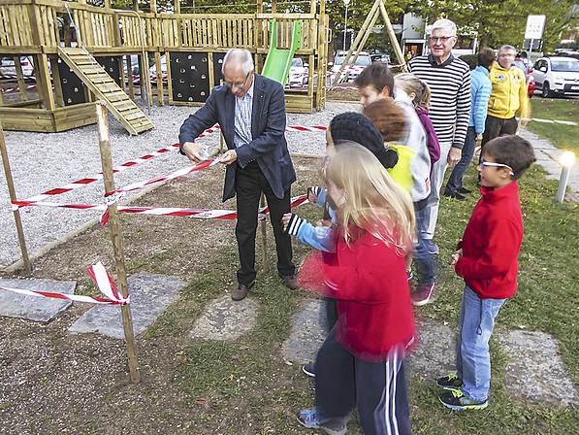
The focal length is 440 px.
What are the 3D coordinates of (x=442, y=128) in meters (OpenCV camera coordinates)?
(1.52, -0.88, 4.39)

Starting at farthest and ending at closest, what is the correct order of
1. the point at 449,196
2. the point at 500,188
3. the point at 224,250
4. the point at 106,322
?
the point at 449,196 > the point at 224,250 > the point at 106,322 > the point at 500,188

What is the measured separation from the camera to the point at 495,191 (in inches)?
90.0

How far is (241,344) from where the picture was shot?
3166 millimetres

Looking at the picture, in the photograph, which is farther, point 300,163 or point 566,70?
point 566,70

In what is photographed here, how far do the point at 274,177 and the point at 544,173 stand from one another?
6282 millimetres

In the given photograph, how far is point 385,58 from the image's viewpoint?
33.4 metres

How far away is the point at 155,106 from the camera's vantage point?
48.7 ft

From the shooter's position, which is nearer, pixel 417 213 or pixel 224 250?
pixel 417 213

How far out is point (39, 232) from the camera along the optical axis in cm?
511

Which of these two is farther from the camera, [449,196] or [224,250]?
[449,196]

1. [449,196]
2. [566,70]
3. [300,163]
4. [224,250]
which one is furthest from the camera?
[566,70]

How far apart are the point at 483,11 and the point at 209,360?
32.8m

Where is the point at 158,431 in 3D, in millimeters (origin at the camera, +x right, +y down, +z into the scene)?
(-720, 1176, 2422)

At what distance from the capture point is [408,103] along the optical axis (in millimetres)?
2874

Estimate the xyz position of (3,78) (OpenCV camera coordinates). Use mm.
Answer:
(-15357, -7468, 23586)

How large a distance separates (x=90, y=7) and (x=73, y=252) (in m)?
9.12

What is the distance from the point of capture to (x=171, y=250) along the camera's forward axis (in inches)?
183

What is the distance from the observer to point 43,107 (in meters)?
11.9

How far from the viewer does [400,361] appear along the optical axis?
6.44ft

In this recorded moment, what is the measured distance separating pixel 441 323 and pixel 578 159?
724 cm

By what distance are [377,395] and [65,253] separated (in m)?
3.77

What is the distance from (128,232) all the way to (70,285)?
128cm
